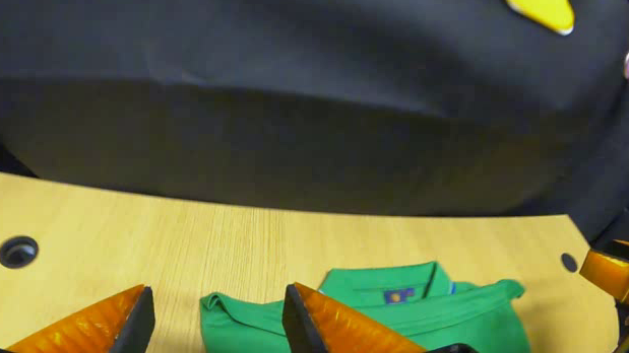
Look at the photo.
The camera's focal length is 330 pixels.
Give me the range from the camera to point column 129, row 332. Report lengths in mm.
~92 mm
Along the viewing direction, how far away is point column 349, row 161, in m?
~0.359 m
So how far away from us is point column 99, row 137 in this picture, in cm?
~29.1 cm
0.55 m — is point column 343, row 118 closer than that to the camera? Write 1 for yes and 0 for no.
1
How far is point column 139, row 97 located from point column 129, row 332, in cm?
~25.5 cm
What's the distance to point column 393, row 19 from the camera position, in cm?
~26.2 cm
